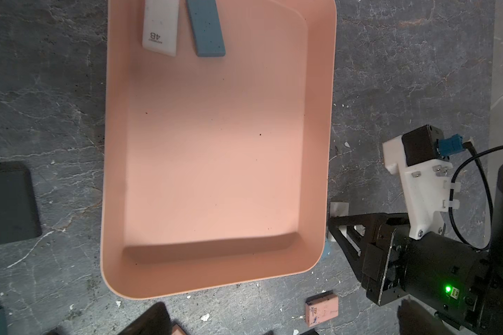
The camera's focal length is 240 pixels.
If horizontal pixel positions are counted from the image's left edge, is the white eraser at [161, 3]'s value smaller or larger than the gripper's? -> Smaller.
When laying out callouts, which side of the blue eraser at [203, 15], left or right, is farther from the gripper? -> Left.
